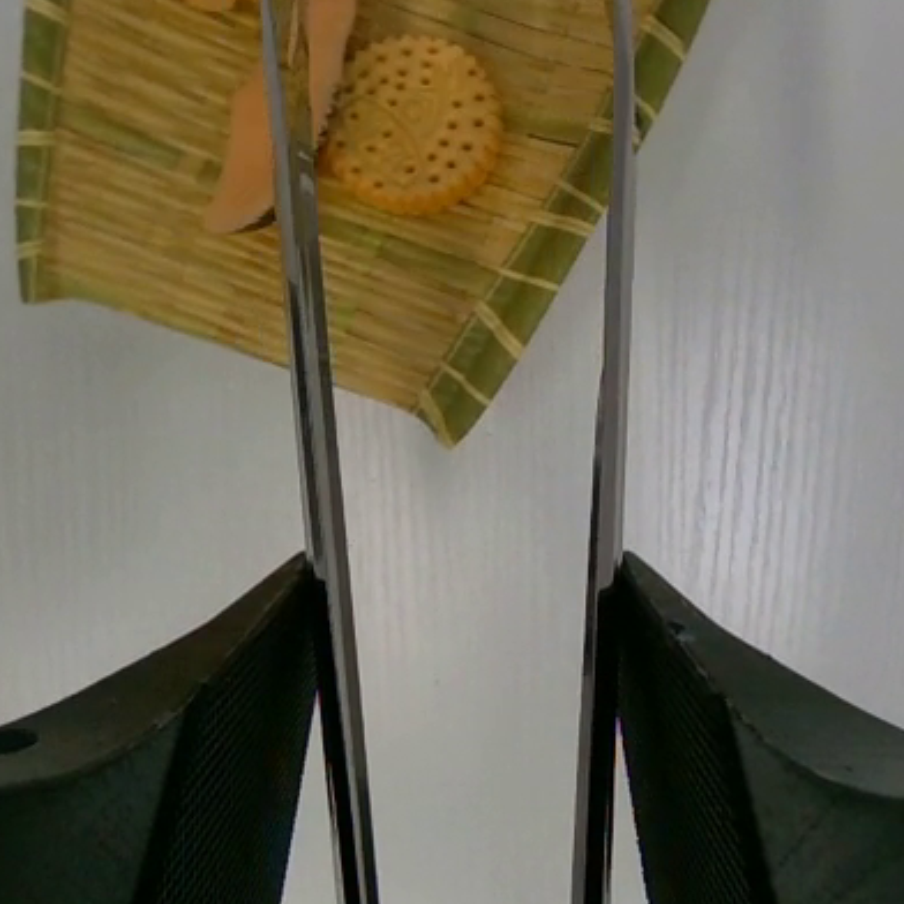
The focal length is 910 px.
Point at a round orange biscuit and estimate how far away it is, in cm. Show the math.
Location: (416, 123)
Edge pixels: (415, 38), (415, 213)
Size in the image = 213 − 38 = 175 px
True size ≈ 4.6 cm
Distance from the camera = focal length × true size ÷ size in the image = 910 × 4.6 ÷ 175 = 23.9 cm
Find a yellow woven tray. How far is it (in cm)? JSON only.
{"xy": [434, 298], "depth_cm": 24.1}
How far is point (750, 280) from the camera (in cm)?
26.3
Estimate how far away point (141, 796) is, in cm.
6.5
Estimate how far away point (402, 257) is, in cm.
24.2
